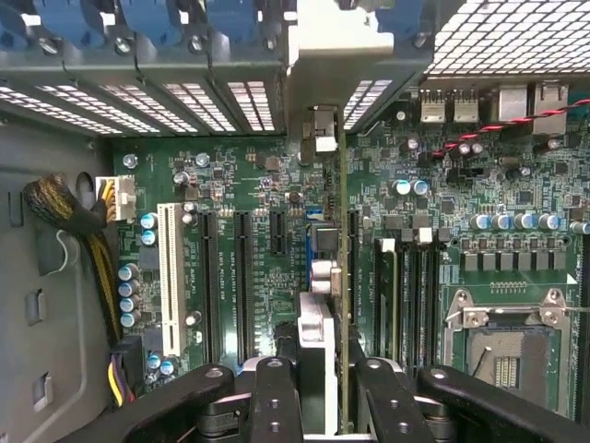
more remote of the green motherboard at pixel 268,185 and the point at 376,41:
green motherboard at pixel 268,185
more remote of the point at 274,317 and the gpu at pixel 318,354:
point at 274,317
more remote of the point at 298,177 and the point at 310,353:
point at 298,177
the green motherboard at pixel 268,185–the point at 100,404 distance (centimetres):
16
